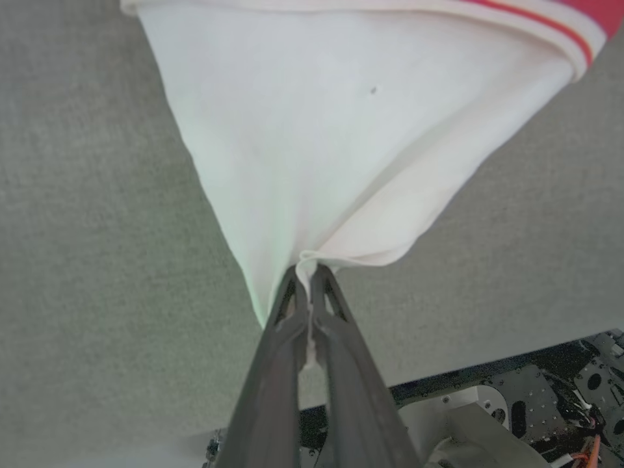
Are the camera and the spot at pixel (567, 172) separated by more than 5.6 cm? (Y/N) Y.
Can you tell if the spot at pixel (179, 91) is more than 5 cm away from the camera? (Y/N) Y.
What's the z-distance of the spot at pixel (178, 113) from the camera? About 10 cm.
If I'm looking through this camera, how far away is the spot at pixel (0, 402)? About 12 cm.
